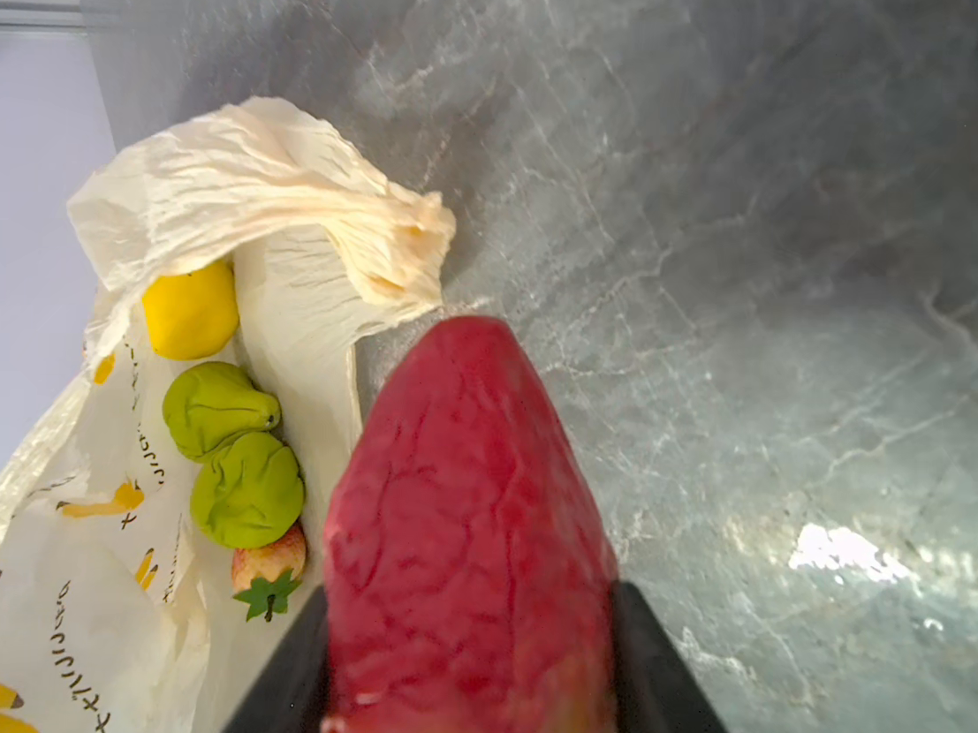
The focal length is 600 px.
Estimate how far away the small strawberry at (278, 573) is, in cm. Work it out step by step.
Physical size ≈ 4.8 cm
Opposite edges: (236, 593), (305, 562)
Apparent size = sqrt((305 - 236)^2 + (593 - 562)^2) = 76 px
Depth = focal length * physical size / apparent size = 600 * 4.8 / 76 = 37.9 cm
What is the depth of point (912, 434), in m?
0.117
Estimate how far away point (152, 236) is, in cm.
20.5
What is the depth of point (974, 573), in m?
0.114
